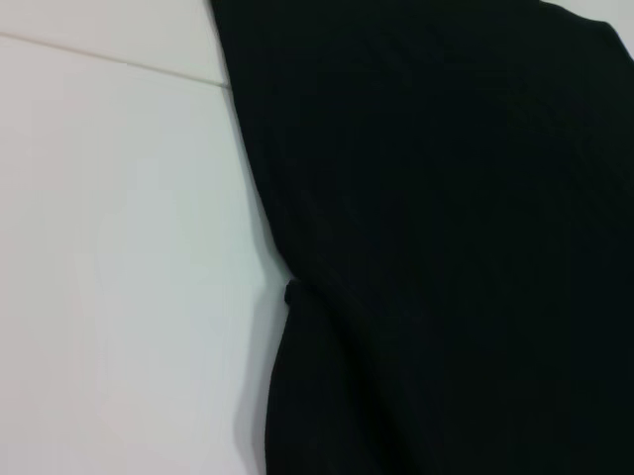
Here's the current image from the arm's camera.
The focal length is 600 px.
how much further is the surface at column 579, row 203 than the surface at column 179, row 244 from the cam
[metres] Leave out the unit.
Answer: 0.163
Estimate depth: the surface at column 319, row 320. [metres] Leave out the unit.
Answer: 0.262
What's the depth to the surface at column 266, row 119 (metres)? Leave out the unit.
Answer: 0.337
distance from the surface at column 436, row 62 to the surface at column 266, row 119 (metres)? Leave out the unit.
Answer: 0.185
